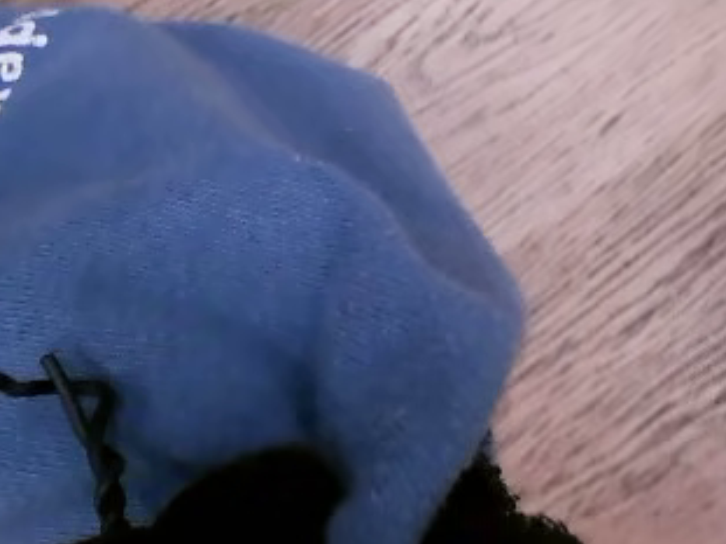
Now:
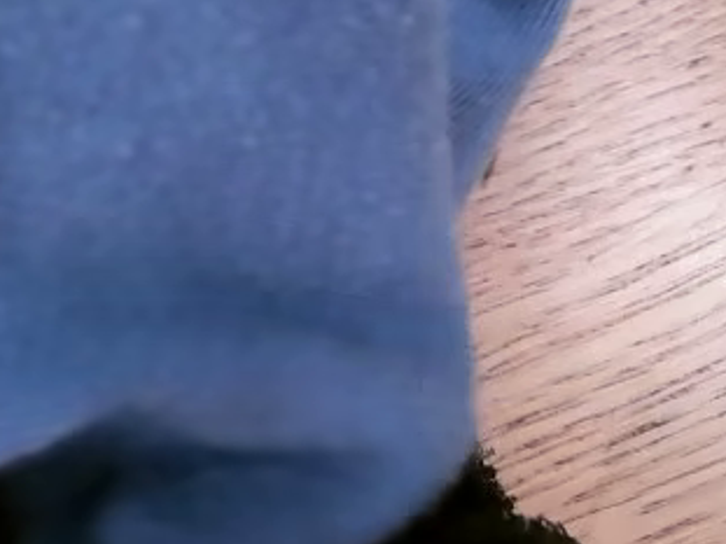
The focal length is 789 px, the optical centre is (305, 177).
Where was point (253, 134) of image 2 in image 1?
out of view
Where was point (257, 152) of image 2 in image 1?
out of view
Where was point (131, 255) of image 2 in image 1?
out of view
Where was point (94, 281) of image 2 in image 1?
out of view
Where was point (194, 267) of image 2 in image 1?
out of view
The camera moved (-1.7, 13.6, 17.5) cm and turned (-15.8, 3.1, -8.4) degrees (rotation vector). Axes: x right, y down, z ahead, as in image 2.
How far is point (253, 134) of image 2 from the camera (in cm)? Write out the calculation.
Match in image 1: out of view, so can't triangulate
Depth by eye ≈ 9.8 cm
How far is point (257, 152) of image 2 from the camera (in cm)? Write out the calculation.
Match in image 1: out of view, so can't triangulate
Depth by eye ≈ 9.8 cm
